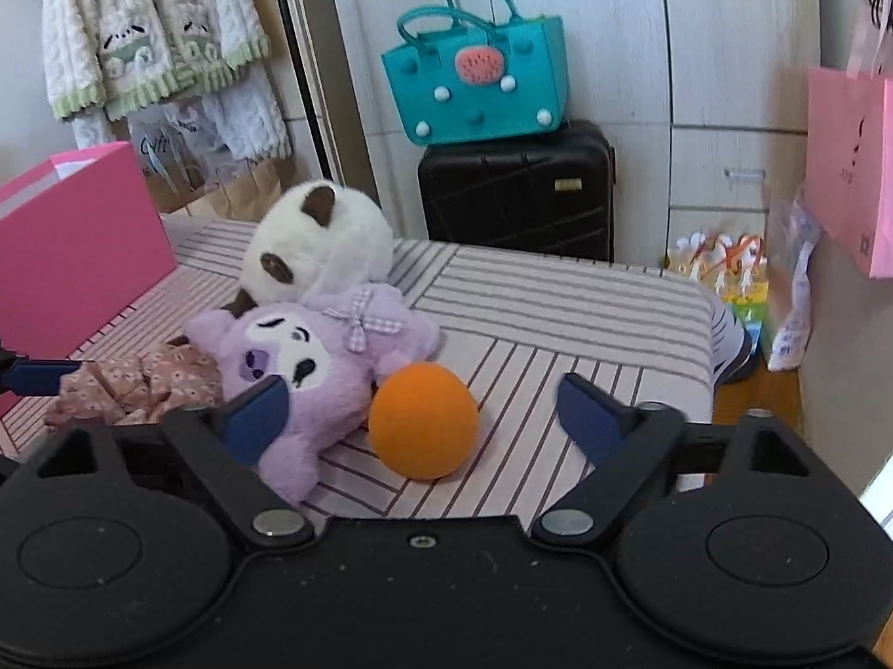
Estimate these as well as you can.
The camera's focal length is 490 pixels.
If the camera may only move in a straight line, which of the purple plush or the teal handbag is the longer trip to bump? the teal handbag
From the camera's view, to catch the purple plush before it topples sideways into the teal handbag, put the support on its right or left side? right
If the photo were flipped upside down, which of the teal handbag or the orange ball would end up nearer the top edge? the orange ball
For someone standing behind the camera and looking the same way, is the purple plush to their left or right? left
